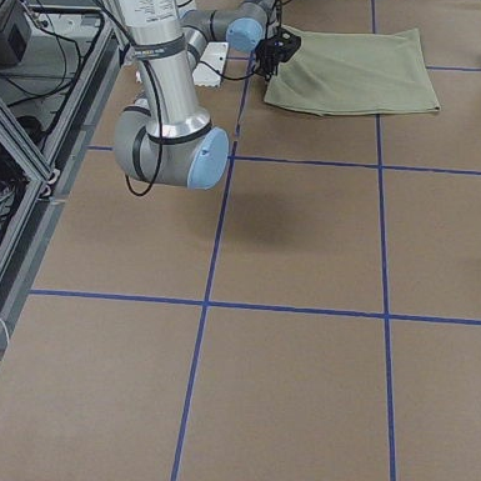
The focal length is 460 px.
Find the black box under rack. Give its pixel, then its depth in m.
(4, 46), 2.404 m
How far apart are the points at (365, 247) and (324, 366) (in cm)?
28.6
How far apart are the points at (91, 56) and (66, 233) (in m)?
1.695
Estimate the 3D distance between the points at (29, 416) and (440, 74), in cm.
136.4
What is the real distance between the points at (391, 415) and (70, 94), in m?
2.184
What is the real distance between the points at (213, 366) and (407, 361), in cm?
40.1
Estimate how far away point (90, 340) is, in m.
0.975
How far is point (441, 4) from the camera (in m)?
1.646
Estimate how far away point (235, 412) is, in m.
0.896
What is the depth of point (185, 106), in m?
0.785
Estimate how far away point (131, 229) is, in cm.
112.5
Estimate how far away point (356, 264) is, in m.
1.073
